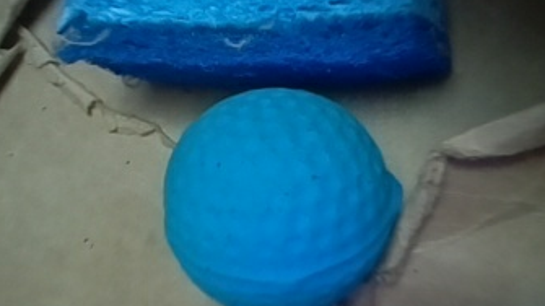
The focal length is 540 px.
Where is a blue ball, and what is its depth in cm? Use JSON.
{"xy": [282, 194], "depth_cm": 8.1}
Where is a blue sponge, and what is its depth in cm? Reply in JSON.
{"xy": [339, 17], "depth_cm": 9.1}
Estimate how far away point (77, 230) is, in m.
0.128
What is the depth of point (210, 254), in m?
0.084
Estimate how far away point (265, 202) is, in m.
0.081
